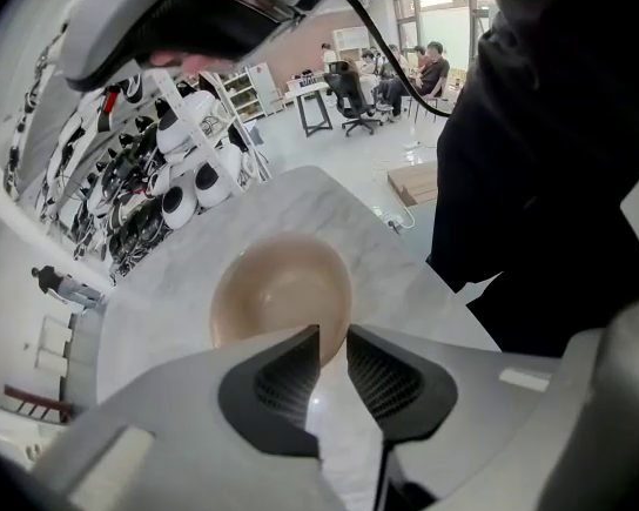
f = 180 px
Determine the additional camera distance of the spot at x=412, y=120 over the spot at x=235, y=236. [meters] Digits only.
1.953
The spot at x=311, y=74 or the spot at x=274, y=269, farther from camera?
spot at x=311, y=74
Give the depth of the spot at x=314, y=195 relative to the camera. [meters] Digits only.
0.248
Going by depth from the camera, is the spot at x=370, y=129 the nearer one relative to the spot at x=443, y=320? Reply YES or NO.
NO
